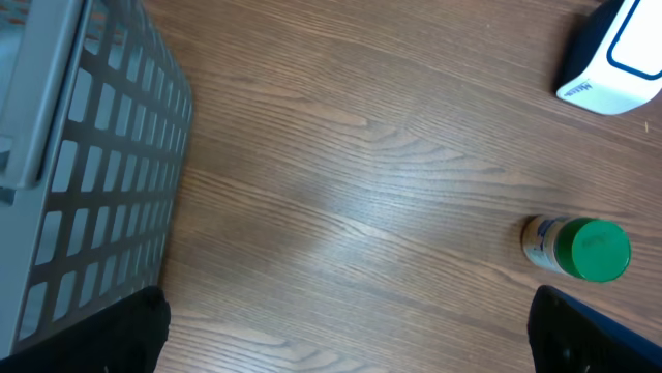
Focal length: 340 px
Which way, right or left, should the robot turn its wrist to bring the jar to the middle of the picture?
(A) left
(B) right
B
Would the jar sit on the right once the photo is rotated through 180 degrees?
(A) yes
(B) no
B
